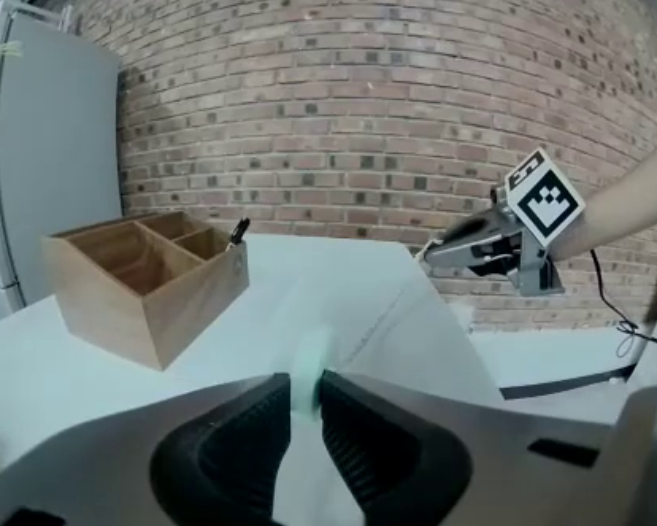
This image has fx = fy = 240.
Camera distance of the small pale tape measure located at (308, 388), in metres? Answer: It's about 0.102 metres away.
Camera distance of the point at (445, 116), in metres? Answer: It's about 0.678 metres away.
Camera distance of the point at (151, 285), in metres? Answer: It's about 0.252 metres away.
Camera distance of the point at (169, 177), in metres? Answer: It's about 0.798 metres away.
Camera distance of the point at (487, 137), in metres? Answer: It's about 0.685 metres away.
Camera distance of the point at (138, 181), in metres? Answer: It's about 0.810 metres away.
